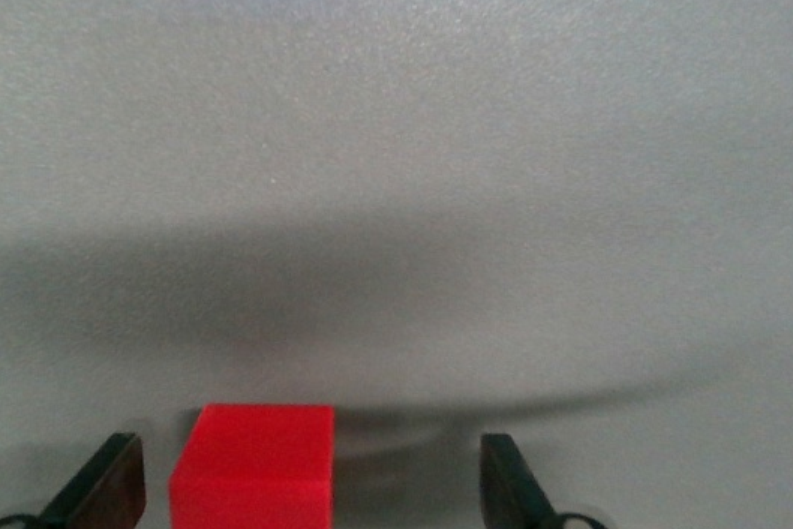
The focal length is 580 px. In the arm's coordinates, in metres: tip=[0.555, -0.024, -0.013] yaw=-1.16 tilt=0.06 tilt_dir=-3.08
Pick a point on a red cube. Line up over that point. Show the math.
Red cube: pixel (255, 504)
Spot straight below the gripper: (299, 462)
Offset right in the image ≈ -0.005 m
Offset up in the image ≈ 0.016 m (measured parallel to the ground, though from here the point appears below the landing spot)
Image right, in the arm's axes = (cos(yaw), sin(yaw)) = (cos(-1.16), sin(-1.16)) = (0.399, -0.917)
Image up, in the arm's axes = (-sin(yaw), cos(yaw)) = (0.917, 0.399)
Move = offset right · image right + offset up · image up = -0.005 · (0.399, -0.917) + 0.016 · (0.917, 0.399) = (0.013, 0.011) m
Goal = tip + move = (0.555, -0.024) + (0.013, 0.011) = (0.568, -0.013) m
Distance to move = √(0.013² + 0.011²) = 0.017 m
Already lined up (within 0.02 m)? 0.017 < 0.02, so yes
